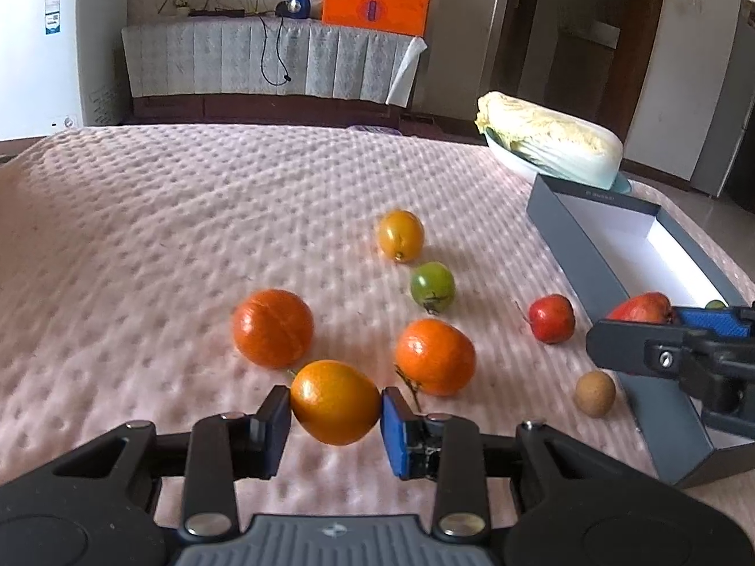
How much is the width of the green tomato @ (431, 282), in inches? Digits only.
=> 1.1
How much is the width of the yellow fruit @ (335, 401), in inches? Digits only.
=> 1.2
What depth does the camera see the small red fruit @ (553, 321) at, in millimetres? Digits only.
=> 233
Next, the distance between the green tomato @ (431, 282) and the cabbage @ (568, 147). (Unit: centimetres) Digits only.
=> 32.3
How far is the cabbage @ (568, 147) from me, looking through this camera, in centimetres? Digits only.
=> 42.5
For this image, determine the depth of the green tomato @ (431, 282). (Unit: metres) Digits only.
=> 0.249
